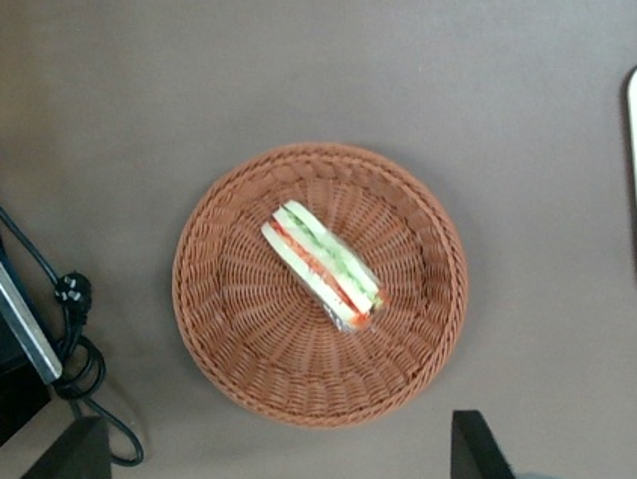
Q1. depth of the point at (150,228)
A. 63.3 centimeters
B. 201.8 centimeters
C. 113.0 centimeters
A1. A

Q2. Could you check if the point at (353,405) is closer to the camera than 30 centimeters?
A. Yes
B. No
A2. B

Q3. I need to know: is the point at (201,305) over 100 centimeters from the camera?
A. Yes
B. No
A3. B

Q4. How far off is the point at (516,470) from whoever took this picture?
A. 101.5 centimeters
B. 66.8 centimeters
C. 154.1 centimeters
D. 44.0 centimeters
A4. B

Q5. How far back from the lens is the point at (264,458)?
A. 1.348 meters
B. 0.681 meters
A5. B

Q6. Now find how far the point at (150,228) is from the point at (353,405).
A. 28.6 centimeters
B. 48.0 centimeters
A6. A

